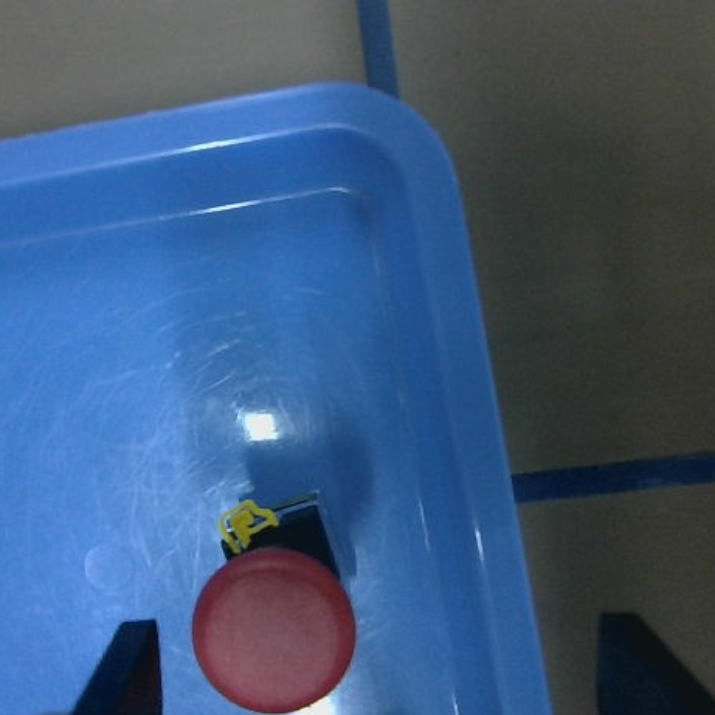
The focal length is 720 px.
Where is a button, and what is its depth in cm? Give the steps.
Location: (273, 619)
Endpoints: (273, 548), (273, 712)
Apparent size = 712 − 548 = 164 px
Physical size ≈ 3.7 cm
Distance = focal length × physical size ÷ apparent size = 720 × 3.7 ÷ 164 = 16.2 cm
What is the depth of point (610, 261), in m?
0.234
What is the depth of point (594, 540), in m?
0.237
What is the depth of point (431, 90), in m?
0.234
